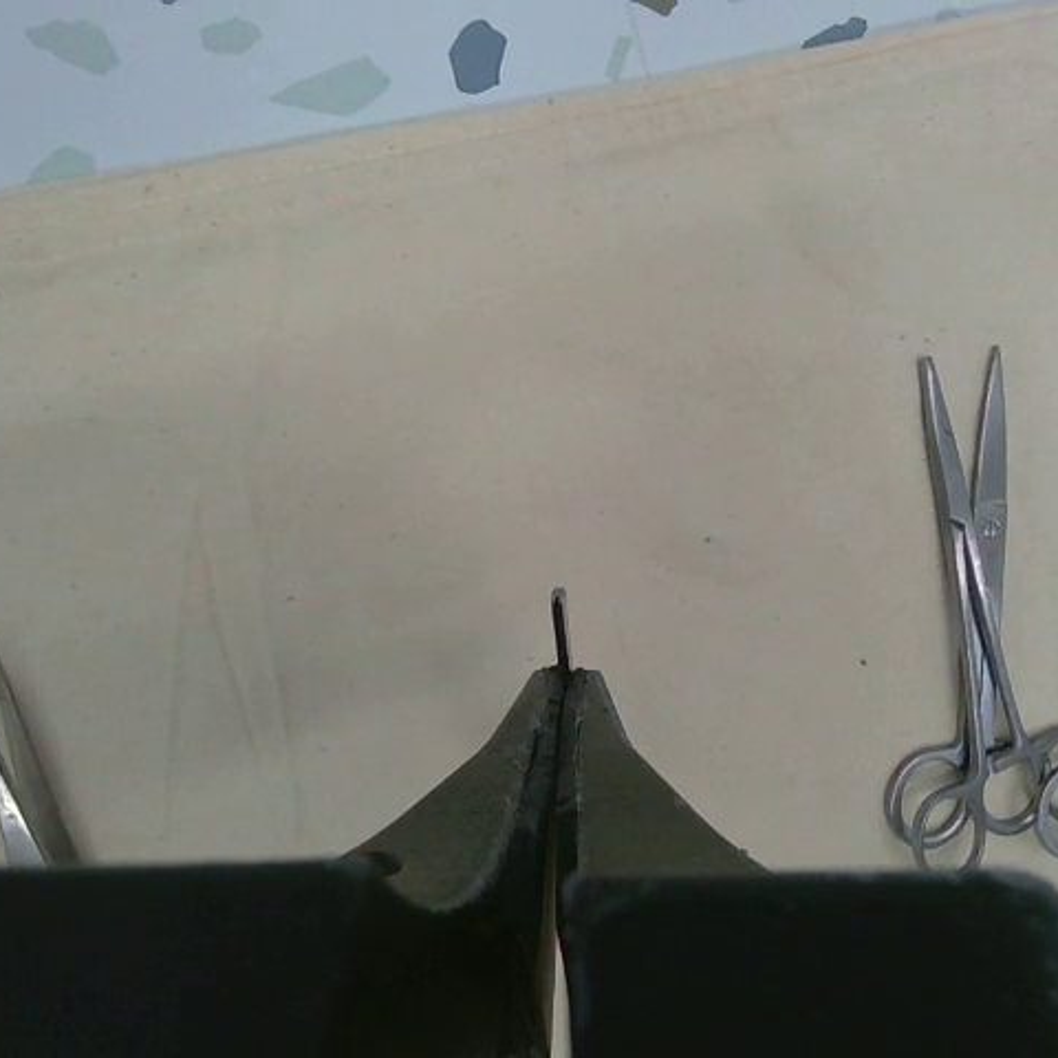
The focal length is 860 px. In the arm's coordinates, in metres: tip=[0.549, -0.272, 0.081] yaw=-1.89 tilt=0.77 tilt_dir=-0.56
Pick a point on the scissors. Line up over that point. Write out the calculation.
Scissors: pixel (23, 799)
Where the gripper would land: (527, 618)
Error right in the image ≈ -0.108 m
Error up in the image ≈ -0.035 m
Image right, in the arm's axes = (cos(yaw), sin(yaw)) = (cos(-1.89), sin(-1.89)) = (-0.314, -0.949)
Image up, in the arm's axes = (-sin(yaw), cos(yaw)) = (0.949, -0.314)
Move = error right · image right + error up · image up = -0.108 · (-0.314, -0.949) + (-0.035) · (0.949, -0.314) = (0.001, 0.113) m
Goal = tip + move = (0.549, -0.272) + (0.001, 0.113) = (0.550, -0.159) m
Distance to move = √(0.001² + 0.113²) = 0.113 m
Lined up before moving (within 0.02 m)? 0.113 ≥ 0.02, so no
